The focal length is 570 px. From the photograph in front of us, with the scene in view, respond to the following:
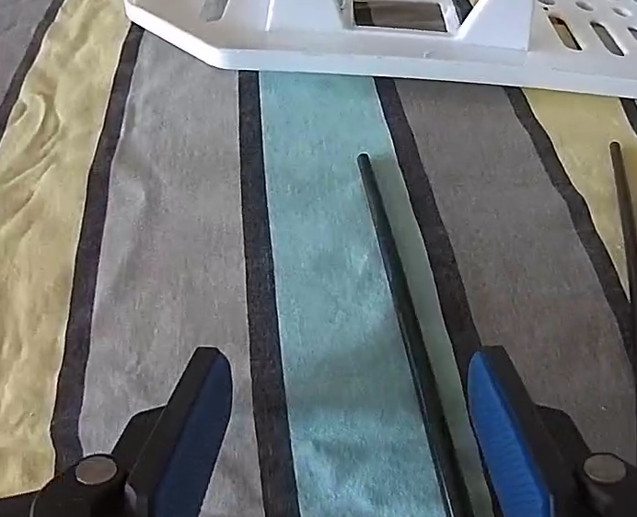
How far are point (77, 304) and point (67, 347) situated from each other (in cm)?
1.4

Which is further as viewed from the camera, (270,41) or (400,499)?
(270,41)

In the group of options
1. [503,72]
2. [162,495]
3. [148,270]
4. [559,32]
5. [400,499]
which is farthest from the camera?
[559,32]

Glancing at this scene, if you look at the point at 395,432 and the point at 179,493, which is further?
the point at 395,432

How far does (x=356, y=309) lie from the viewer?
0.153m

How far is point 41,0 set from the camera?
0.261 meters

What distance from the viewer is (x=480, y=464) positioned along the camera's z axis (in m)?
0.127

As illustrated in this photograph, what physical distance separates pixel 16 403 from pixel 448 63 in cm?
18.0

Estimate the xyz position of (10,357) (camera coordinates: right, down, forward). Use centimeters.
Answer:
(-8.7, 2.9, 14.1)

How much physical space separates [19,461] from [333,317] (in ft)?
0.304

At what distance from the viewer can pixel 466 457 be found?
0.128m

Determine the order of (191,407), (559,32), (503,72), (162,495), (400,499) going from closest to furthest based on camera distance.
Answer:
(162,495) → (191,407) → (400,499) → (503,72) → (559,32)

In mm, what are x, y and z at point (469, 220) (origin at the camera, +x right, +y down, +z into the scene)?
(47, -12, 172)

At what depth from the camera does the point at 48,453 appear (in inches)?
4.96

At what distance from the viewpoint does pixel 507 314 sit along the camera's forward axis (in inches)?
5.96

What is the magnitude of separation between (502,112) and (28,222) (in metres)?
0.175

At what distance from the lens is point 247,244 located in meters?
0.166

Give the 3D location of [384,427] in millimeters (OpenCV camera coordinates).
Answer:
(16, 41, 133)

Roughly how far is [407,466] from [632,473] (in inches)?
2.53

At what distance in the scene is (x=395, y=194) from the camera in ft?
0.582

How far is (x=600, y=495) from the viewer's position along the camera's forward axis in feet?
0.222

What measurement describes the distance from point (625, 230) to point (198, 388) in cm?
14.4

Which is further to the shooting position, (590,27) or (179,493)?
(590,27)
